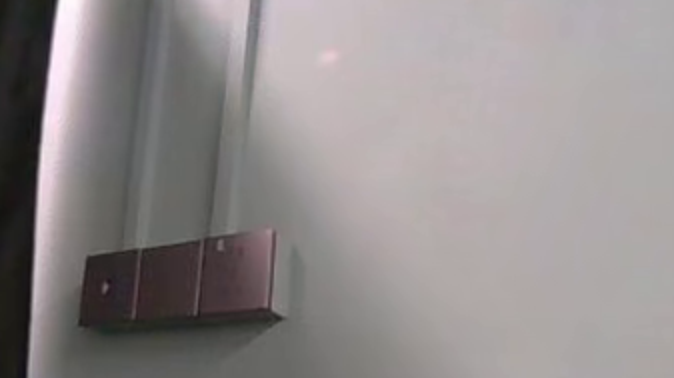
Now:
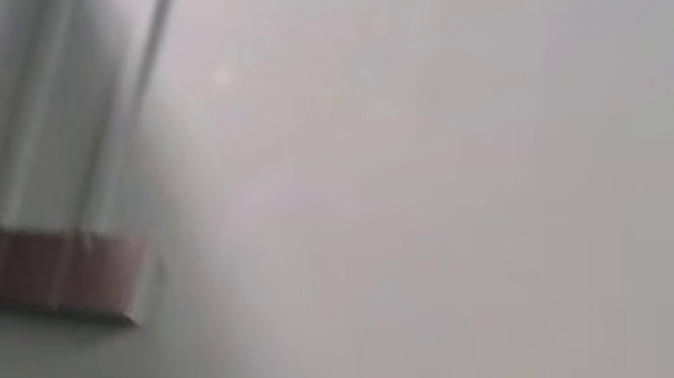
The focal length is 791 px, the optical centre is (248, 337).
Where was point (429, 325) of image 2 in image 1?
[595, 254]
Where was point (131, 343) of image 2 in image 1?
[277, 337]
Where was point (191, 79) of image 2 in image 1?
[296, 67]
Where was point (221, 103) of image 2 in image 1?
[330, 83]
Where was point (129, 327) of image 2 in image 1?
[273, 321]
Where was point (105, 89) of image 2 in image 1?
[213, 99]
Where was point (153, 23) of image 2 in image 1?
[249, 25]
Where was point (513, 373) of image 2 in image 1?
out of view
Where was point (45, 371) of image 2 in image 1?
out of view
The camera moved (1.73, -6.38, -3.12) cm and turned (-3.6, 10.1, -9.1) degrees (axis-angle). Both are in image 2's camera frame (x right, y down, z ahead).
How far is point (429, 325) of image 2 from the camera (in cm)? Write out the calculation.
In image 1: (595, 254)
Lens distortion: small
With the camera's turn undone = (595, 254) rotated by (3.6, -10.1, 9.1) degrees = (453, 252)
Shift in y = 252 − 325 = -73 px
Pixels from centre = 252 − 337 = -85 px
Depth = (focal length × move down − pixels from centre × move ahead) ÷ shift = (791 × (-6.38) − (-85) × (-3.12)) ÷ (-73) = (-5046.58 − 265.2) ÷ (-73) = -5311.78 ÷ (-73) = 72.8 cm
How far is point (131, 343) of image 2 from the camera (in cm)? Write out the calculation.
In image 1: (277, 337)
Lens distortion: small
With the camera's turn undone = (277, 337) rotated by (3.6, -10.1, 9.1) degrees = (141, 281)
Shift in y = 281 − 343 = -62 px
Pixels from centre = 281 − 337 = -56 px
Depth = (focal length × move down − pixels from centre × move ahead) ÷ shift = (791 × (-6.38) − (-56) × (-3.12)) ÷ (-62) = (-5046.58 − 174.72) ÷ (-62) = -5221.3 ÷ (-62) = 84.2 cm
